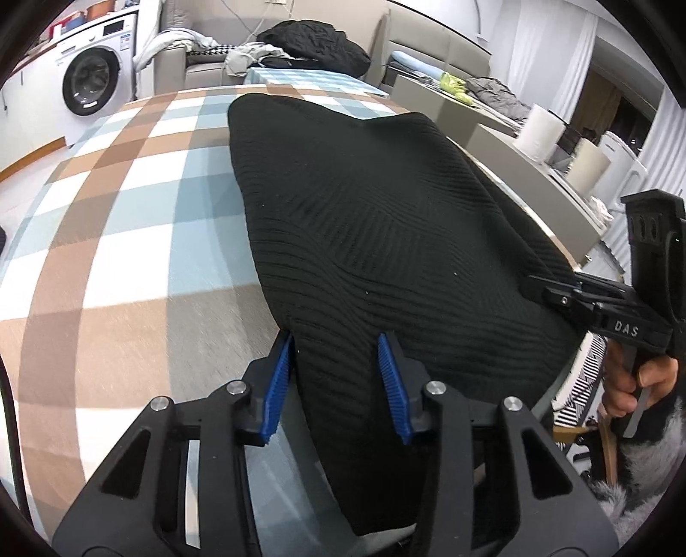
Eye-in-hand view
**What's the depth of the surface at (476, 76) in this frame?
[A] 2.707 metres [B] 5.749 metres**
A

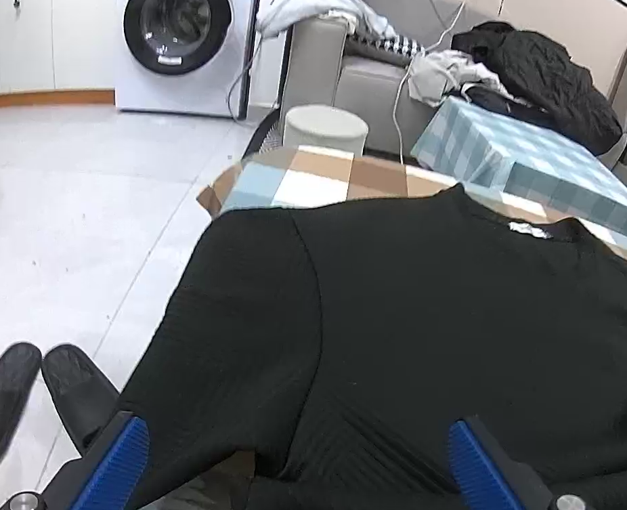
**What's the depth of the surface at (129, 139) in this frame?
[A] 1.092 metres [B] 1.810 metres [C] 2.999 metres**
B

